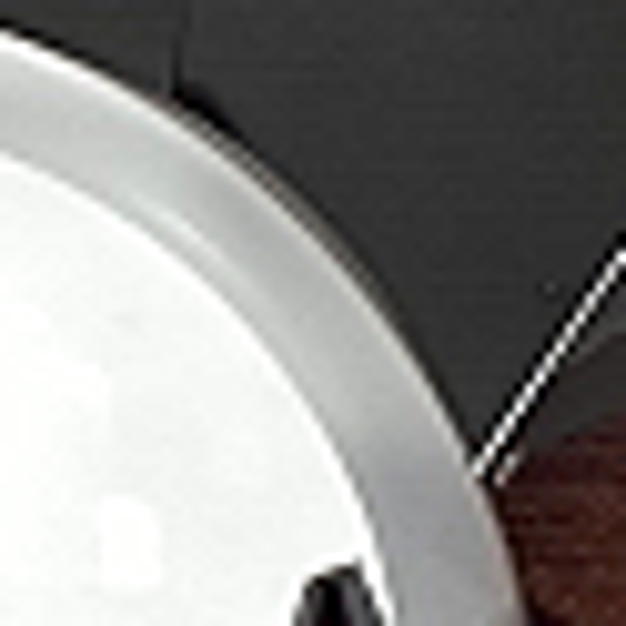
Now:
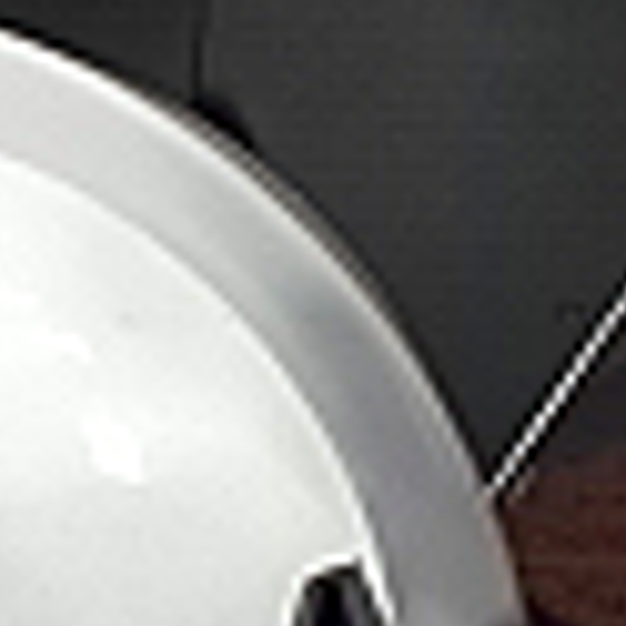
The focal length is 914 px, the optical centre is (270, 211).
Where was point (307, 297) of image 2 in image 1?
moved
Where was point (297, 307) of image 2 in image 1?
moved
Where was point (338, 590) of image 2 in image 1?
on the gripper
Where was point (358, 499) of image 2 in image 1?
moved
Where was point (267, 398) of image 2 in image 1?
moved
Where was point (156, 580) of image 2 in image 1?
out of view
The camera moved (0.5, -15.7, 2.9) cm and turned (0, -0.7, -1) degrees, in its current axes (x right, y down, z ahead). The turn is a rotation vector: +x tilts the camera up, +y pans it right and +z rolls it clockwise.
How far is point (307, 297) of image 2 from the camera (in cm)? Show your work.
Same point in image 1: it moved, so can't triangulate
Estimated depth ≈ 12.4 cm
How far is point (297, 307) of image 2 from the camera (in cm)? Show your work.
Same point in image 1: it moved, so can't triangulate
Estimated depth ≈ 12.4 cm
